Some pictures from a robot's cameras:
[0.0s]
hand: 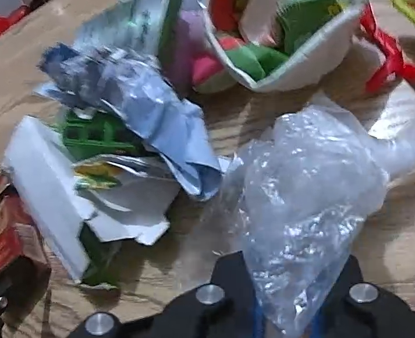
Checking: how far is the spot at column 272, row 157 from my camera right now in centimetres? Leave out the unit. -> 10.9
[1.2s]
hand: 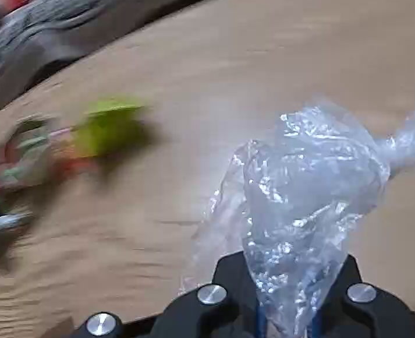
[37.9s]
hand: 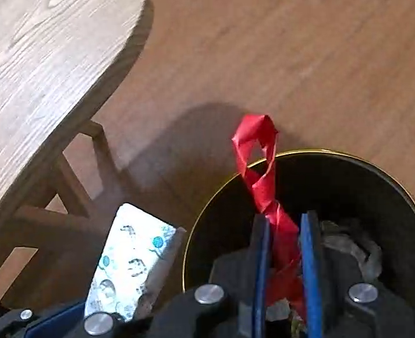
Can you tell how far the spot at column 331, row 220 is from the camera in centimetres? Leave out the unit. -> 46.3
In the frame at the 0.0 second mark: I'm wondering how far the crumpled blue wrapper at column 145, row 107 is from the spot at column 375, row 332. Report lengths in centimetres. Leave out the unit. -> 11.6
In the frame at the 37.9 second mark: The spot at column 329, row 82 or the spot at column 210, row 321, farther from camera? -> spot at column 329, row 82
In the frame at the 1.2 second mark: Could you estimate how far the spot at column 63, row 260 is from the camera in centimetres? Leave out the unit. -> 29.7
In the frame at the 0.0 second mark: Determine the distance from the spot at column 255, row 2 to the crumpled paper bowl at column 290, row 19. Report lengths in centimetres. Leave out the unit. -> 2.5
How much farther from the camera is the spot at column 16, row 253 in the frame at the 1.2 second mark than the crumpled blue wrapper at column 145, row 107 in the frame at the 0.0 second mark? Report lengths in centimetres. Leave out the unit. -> 18.6
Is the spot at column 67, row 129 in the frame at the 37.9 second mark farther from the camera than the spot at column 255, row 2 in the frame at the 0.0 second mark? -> yes
